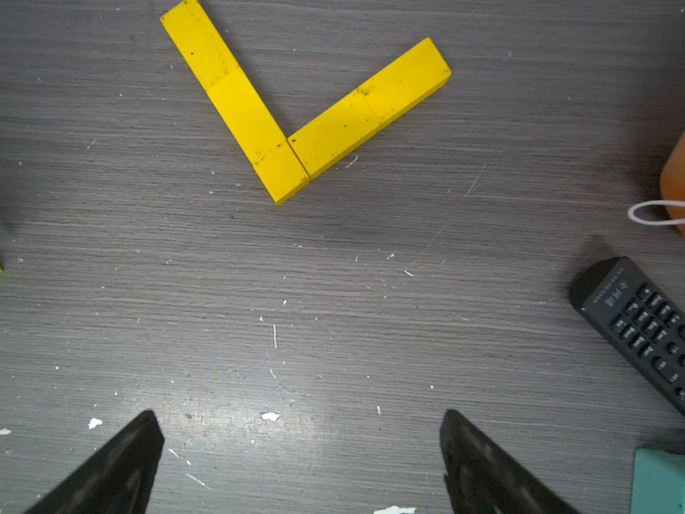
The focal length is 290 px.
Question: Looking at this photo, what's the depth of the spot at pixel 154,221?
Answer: 0.205 m

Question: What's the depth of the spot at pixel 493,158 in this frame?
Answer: 0.229 m

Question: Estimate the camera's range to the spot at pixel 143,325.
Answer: 0.204 m

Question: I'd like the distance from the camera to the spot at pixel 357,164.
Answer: 0.220 m

